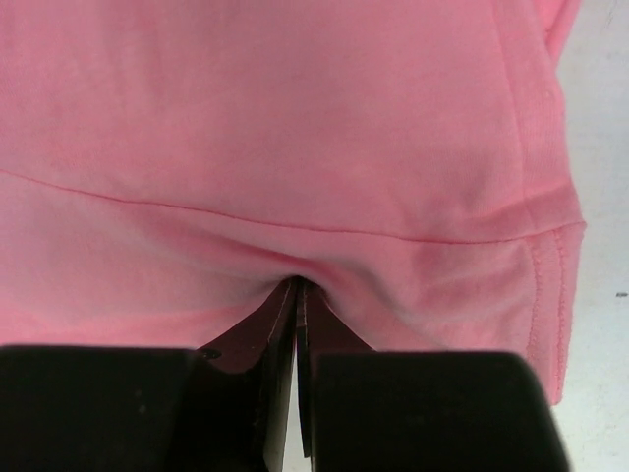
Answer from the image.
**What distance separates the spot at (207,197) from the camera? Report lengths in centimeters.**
approximately 13 cm

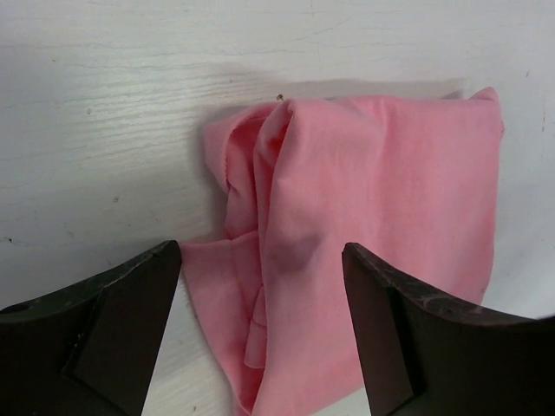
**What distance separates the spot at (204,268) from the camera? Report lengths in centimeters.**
approximately 16 cm

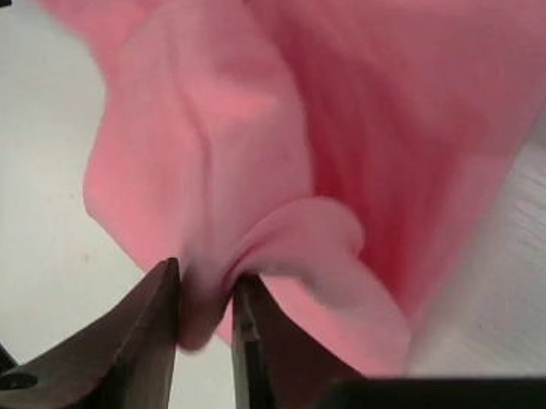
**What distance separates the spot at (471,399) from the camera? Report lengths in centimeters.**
approximately 3 cm

